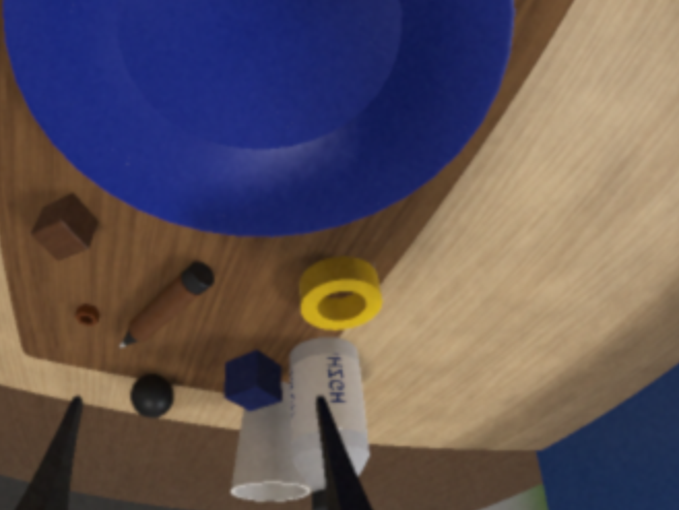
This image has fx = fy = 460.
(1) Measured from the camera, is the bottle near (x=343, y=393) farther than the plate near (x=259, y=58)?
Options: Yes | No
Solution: Yes
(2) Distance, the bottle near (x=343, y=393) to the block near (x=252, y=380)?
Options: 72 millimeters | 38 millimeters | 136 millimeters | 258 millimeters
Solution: 72 millimeters
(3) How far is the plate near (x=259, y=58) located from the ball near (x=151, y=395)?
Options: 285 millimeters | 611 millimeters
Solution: 285 millimeters
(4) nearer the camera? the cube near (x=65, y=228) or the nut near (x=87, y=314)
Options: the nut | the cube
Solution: the cube
